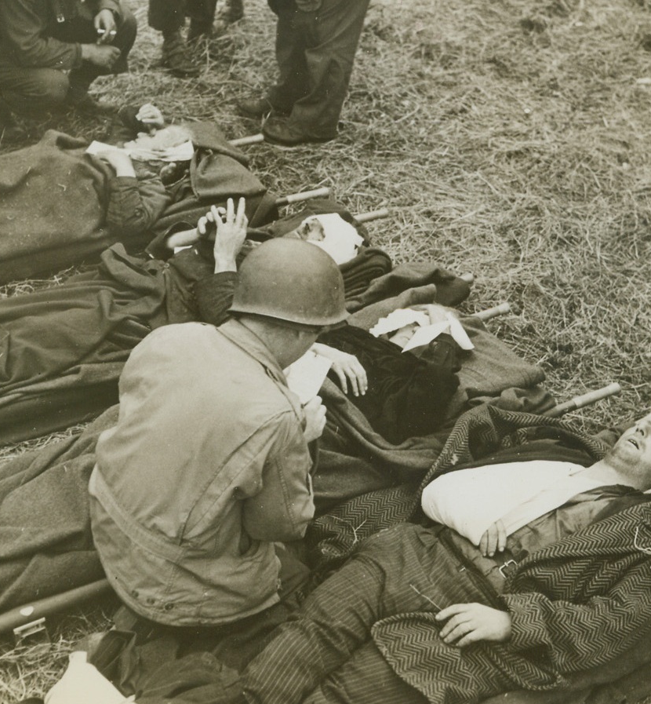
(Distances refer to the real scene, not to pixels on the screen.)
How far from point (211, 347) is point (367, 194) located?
3.95m

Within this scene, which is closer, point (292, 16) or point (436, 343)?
point (436, 343)

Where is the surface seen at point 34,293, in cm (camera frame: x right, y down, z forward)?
(-162, -33, 457)

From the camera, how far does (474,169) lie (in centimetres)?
698

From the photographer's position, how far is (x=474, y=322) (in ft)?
17.0

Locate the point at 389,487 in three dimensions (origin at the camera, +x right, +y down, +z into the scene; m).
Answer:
(0.34, 0.72, 4.28)

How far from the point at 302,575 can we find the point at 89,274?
2.32 metres

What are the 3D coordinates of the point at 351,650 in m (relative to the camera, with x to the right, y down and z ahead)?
(0.11, 1.27, 3.44)

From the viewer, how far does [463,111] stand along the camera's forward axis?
25.0 feet

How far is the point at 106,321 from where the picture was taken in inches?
176

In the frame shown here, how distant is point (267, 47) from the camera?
7914 millimetres

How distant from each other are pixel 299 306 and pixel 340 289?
0.87 feet

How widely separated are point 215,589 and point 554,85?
21.8 feet

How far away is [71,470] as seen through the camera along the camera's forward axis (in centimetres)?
376

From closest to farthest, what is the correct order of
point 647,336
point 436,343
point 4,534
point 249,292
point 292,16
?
point 249,292 < point 4,534 < point 436,343 < point 647,336 < point 292,16

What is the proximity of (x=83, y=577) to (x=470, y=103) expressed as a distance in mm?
5839

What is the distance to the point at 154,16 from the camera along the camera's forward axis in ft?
23.4

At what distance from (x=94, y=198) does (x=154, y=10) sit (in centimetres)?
283

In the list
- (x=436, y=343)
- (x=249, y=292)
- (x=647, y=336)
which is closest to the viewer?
(x=249, y=292)

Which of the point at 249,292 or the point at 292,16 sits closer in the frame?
the point at 249,292

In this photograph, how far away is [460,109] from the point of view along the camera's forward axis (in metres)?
7.61

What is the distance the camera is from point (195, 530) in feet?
9.41

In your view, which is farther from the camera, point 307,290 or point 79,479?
point 79,479
